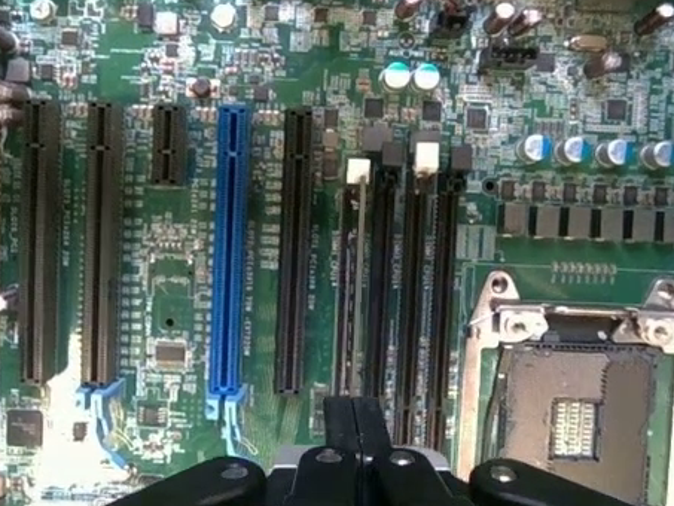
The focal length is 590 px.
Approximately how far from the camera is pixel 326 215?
0.19m

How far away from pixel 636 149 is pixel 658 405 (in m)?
0.09

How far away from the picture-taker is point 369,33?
0.615 feet

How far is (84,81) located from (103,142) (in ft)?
0.08

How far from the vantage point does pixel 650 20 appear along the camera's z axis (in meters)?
0.18

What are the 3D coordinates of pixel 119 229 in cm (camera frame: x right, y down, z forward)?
(-7.0, -0.7, 18.5)

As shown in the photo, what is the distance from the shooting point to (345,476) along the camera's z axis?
0.10 metres

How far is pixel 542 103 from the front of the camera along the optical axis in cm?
19.2

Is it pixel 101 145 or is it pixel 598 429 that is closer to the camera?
pixel 101 145

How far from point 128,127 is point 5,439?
112 millimetres

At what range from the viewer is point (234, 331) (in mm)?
185

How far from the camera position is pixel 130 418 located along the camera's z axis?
191mm

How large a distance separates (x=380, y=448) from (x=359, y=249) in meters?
0.08

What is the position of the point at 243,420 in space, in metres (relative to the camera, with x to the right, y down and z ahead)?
(-0.031, 0.055, 0.193)

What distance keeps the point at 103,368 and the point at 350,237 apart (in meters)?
0.09

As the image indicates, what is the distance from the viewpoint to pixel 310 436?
195 mm

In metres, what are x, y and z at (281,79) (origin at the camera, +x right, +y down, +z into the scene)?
(-0.018, -0.056, 0.187)

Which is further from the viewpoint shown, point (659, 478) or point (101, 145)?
point (659, 478)

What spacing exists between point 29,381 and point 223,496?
0.12 meters

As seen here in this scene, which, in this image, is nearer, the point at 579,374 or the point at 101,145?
the point at 101,145

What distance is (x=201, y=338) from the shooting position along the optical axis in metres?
0.19
